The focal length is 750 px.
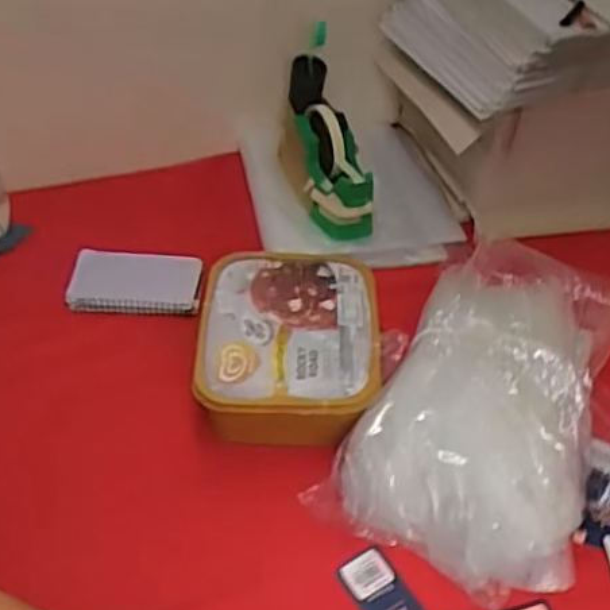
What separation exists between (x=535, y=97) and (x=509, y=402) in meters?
0.387

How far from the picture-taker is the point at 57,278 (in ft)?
2.827

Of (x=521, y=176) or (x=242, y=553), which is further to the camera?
(x=521, y=176)

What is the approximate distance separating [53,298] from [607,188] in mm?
709

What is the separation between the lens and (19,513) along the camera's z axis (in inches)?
26.07

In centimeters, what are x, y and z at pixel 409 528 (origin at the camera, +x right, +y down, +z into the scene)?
(9.1, 19.5, 63.7)

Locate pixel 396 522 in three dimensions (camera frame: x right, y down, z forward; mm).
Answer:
(79, 190, 637)

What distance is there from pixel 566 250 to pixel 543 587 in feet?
1.526

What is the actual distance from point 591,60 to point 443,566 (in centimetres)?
56.9

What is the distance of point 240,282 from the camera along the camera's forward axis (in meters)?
0.776

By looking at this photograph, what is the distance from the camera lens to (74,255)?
0.901m

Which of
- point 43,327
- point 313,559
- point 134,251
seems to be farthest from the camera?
point 134,251

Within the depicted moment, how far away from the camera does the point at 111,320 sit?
0.808 metres

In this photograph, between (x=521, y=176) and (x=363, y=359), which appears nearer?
(x=363, y=359)

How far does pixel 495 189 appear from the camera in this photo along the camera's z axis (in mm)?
943

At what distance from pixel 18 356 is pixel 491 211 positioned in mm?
589

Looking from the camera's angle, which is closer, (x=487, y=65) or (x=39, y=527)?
(x=39, y=527)

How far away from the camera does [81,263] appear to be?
0.869 m

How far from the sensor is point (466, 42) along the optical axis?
37.16 inches

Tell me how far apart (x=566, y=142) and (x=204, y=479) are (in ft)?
1.945

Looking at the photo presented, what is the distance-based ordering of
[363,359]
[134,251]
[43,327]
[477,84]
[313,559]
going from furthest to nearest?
[477,84] > [134,251] > [43,327] > [363,359] > [313,559]

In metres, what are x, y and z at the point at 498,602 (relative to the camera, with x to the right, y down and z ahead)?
(0.160, 0.247, 0.596)

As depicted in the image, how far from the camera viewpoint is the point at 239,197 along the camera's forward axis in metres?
0.987
